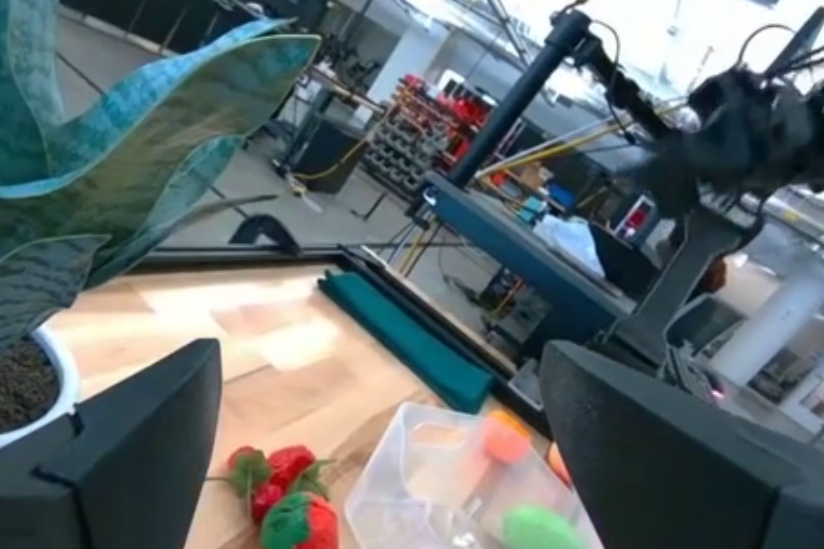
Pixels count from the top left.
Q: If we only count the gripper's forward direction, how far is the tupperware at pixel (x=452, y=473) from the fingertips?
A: 12.7 in
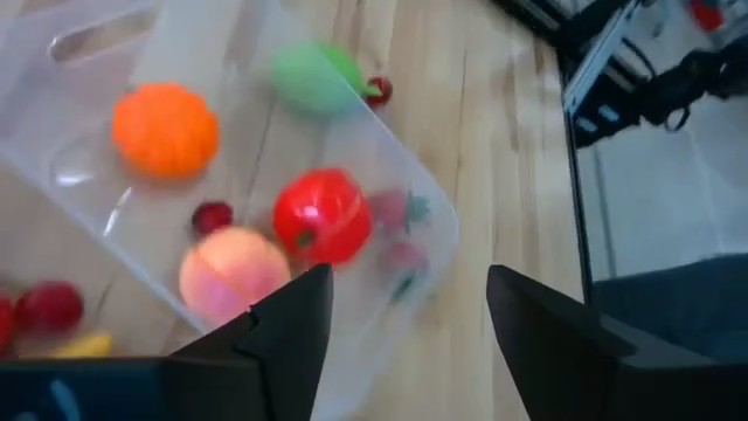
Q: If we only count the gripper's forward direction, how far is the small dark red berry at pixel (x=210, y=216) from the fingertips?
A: 3.8 in
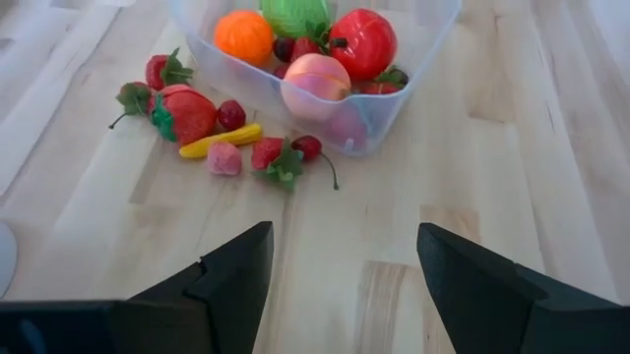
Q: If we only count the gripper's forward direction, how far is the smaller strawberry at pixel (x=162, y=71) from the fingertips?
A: 7.1 in
